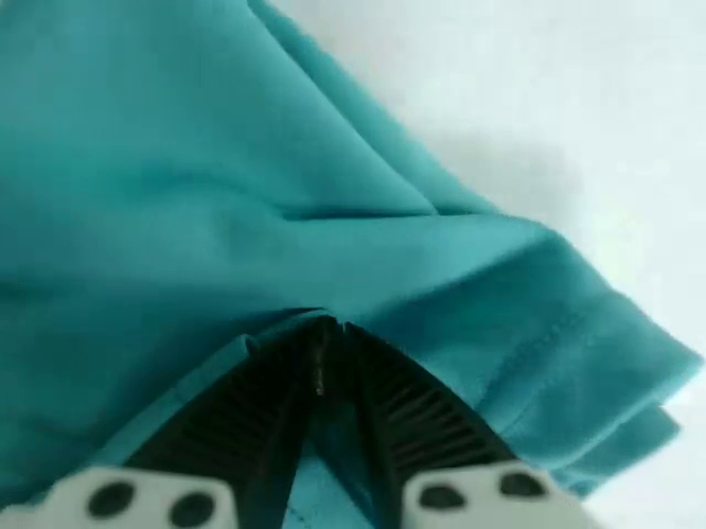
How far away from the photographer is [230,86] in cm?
12.1

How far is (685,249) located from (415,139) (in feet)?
0.26

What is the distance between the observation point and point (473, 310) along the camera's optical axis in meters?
0.14

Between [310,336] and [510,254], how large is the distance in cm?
5.6

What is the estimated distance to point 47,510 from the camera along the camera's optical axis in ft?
0.22

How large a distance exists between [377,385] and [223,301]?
49 mm

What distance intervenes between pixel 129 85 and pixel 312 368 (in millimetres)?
80

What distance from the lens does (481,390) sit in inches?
5.35

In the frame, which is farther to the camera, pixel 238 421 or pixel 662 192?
pixel 662 192

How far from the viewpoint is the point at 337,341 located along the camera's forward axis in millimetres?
129

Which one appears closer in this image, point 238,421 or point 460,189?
point 238,421

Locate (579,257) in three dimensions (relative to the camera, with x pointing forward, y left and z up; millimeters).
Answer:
(132, -61, 0)

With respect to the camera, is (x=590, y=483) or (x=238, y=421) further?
(x=590, y=483)

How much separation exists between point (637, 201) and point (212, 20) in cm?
11.6

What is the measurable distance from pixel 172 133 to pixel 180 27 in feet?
0.08

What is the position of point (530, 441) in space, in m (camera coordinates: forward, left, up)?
(0.133, -0.049, -0.049)

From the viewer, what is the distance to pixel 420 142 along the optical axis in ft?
0.44

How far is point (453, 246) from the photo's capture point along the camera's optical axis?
5.04 inches

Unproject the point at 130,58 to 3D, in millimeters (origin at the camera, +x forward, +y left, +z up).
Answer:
(118, 51, 47)

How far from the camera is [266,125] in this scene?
12.3 centimetres

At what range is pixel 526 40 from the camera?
0.423 feet
